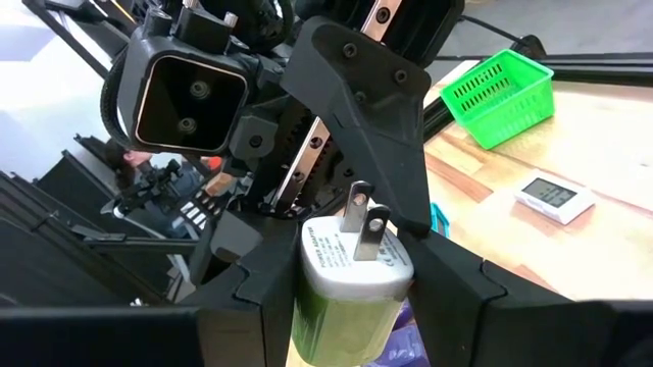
Where along the depth axis is the spot at [358, 331], counting from the camera? Give it in millimetres. Return JSON. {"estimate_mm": 93}
Compare the spot at [273, 154] with the spot at [413, 231]: which one is closer to the camera? Return JSON. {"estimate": "spot at [413, 231]"}
As seen in the photo, which lies farther from the camera: the spot at [253, 254] or the spot at [231, 168]? Return JSON. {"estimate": "spot at [231, 168]"}
Of the spot at [253, 232] and the spot at [290, 309], which is a longer way from the camera? Return JSON. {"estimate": "spot at [253, 232]"}
What is the direct line distance between the spot at [253, 254] and the spot at [253, 232]? Give it in millimetres. Return JSON. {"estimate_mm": 75}
How far do you reckon the spot at [231, 168] is from the spot at [358, 331]? Give it in millimetres. Return JSON. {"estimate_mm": 107}
